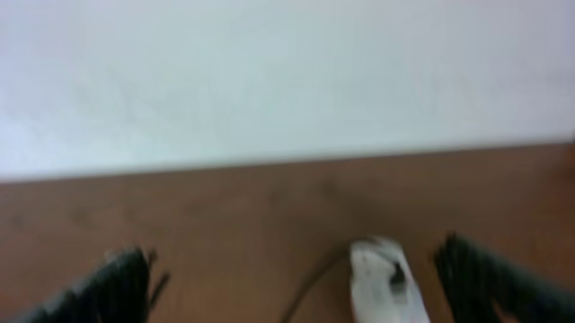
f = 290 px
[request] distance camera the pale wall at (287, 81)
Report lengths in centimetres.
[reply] 45.9
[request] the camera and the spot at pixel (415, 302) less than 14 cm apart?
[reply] No
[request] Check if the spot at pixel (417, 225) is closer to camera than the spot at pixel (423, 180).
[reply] Yes
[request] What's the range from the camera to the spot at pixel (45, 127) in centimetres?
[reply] 49.4
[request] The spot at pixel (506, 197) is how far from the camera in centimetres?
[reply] 45.9
